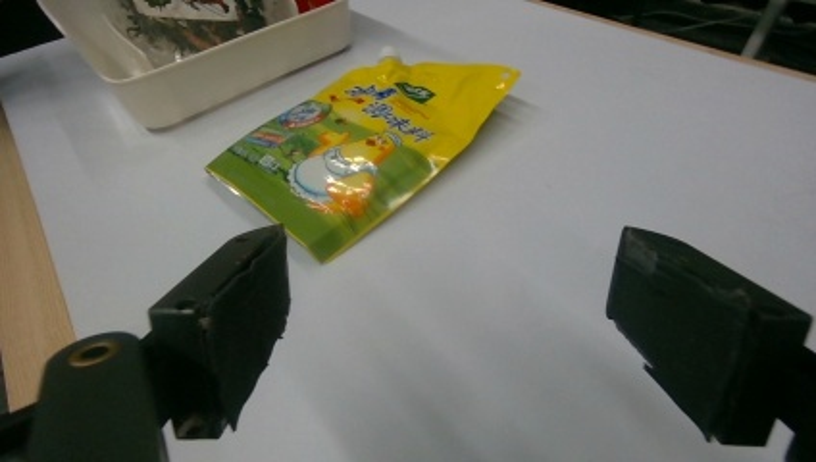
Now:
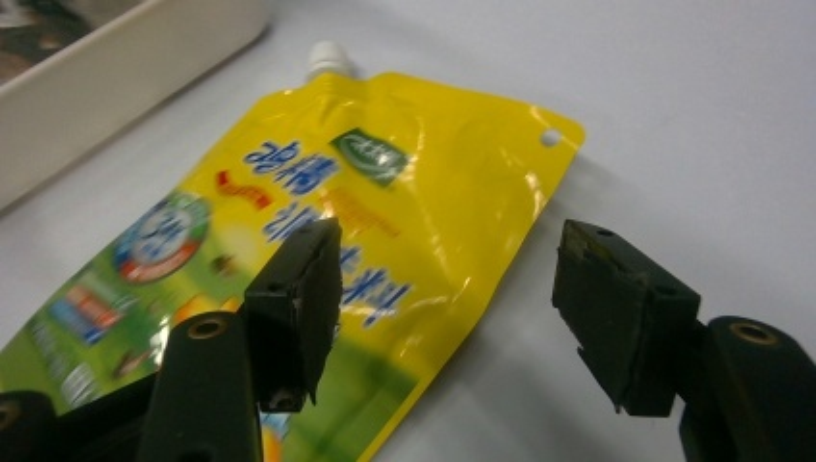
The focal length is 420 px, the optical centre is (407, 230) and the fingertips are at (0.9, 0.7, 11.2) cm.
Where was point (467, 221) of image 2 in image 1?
[463, 111]
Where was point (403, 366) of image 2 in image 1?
[432, 158]
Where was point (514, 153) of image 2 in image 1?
[487, 83]
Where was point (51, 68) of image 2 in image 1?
[237, 43]
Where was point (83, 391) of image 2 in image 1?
[271, 163]
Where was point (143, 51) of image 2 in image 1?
[286, 42]
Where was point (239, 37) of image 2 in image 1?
[335, 45]
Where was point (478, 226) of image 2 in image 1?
[468, 112]
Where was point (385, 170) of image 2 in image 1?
[422, 96]
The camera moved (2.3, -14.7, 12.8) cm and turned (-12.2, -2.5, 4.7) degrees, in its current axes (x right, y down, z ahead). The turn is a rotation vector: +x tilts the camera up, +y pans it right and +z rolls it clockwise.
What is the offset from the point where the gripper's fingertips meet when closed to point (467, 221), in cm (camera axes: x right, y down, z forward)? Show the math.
Match in image 1: (463, 111)
Lens distortion: small
Without the rotation = (463, 111) rotated by (12.2, 2.5, -4.7) degrees = (473, 0)
Shift in y = 0 - 221 = -221 px
Pixels from centre = 0 - 230 = -230 px
Depth = (focal length * move down - pixels from centre * move ahead) / shift = (420 * (-14.7) - (-230) * 12.8) / (-221) = (-6174 - (-2944)) / (-221) = -3230 / (-221) = 14.6 cm
Right of the camera = (x - centre x) * depth / focal length = (467 - 407) * 14.6 / 420 = 2.1 cm
Down from the camera = (y - centre y) * depth / focal length = (221 - 230) * 14.6 / 420 = -0.3 cm
Offset = (right, down, depth) - fingertips = (2.1, -0.3, 14.6) - (0.9, 0.7, 11.2) = (1.2, -1.0, 3.4) cm
Would the fingertips close on that exact spot? no
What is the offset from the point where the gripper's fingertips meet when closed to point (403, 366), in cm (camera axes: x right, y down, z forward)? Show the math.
Match in image 1: (432, 158)
Lens distortion: small
Without the rotation = (432, 158) rotated by (12.2, 2.5, -4.7) degrees = (442, 58)
Shift in y = 58 - 366 = -308 px
Pixels from centre = 58 - 230 = -172 px
Depth = (focal length * move down - pixels from centre * move ahead) / shift = (420 * (-14.7) - (-172) * 12.8) / (-308) = (-6174 - (-2201.6)) / (-308) = -3972.4 / (-308) = 12.9 cm
Right of the camera = (x - centre x) * depth / focal length = (403 - 407) * 12.9 / 420 = -0.1 cm
Down from the camera = (y - centre y) * depth / focal length = (366 - 230) * 12.9 / 420 = 4.2 cm
Offset = (right, down, depth) - fingertips = (-0.1, 4.2, 12.9) - (0.9, 0.7, 11.2) = (-1.0, 3.5, 1.7) cm
Would the fingertips close on that exact spot? no
